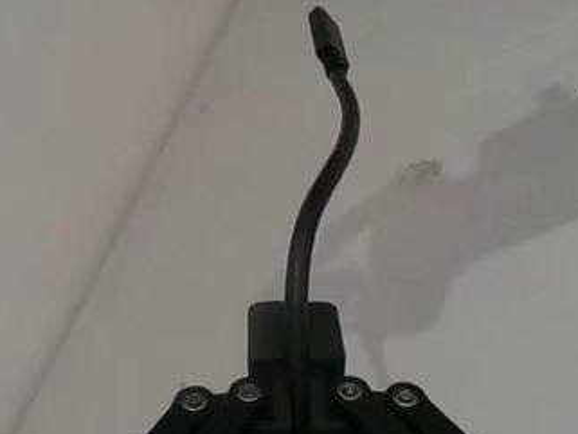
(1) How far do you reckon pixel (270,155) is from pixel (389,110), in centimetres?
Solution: 8 centimetres.
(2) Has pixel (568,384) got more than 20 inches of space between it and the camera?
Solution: No.
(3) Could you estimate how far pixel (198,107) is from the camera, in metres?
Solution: 0.49 metres.
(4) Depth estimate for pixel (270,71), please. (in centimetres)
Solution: 47 centimetres.
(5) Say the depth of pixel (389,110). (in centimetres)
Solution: 39 centimetres.
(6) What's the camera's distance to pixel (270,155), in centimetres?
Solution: 42 centimetres.
